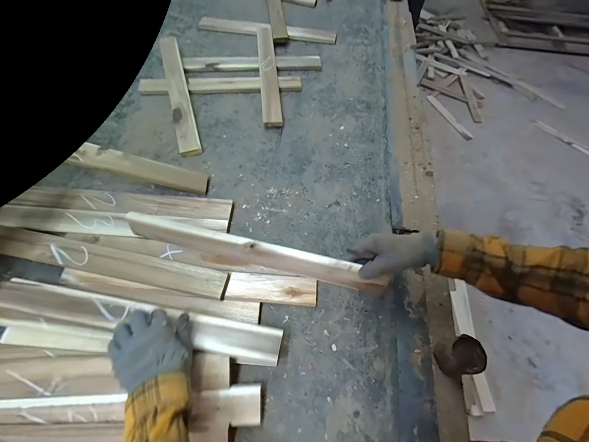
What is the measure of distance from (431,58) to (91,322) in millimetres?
2497

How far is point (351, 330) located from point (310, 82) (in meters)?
0.698

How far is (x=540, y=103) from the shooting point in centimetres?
212.3

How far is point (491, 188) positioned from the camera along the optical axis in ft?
5.429

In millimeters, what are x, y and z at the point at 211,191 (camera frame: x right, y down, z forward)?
(-185, -65, 611)

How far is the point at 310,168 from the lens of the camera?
0.657 metres

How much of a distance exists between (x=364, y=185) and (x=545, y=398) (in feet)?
4.226

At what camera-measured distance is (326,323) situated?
0.488 meters

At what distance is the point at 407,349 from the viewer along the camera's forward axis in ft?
1.546

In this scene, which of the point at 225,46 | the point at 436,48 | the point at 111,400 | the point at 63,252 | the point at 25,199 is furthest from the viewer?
the point at 436,48

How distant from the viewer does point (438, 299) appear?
1.695 ft

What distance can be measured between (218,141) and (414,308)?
1.902ft

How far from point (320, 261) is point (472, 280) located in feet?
0.719

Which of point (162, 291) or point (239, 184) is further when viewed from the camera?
point (239, 184)

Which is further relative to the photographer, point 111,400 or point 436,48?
point 436,48

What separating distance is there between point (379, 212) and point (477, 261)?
25.0cm

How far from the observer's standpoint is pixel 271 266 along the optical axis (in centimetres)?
47.5

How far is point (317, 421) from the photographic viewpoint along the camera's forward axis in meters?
0.422

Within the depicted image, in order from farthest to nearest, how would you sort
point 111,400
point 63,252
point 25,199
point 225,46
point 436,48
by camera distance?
point 436,48
point 225,46
point 25,199
point 63,252
point 111,400

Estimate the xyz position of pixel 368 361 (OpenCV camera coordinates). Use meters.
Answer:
(0.125, 0.236, 0.462)

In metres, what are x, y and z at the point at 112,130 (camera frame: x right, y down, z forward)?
(-0.465, -0.233, 0.700)

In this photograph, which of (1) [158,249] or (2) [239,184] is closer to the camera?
(1) [158,249]

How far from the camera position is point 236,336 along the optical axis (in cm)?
42.4
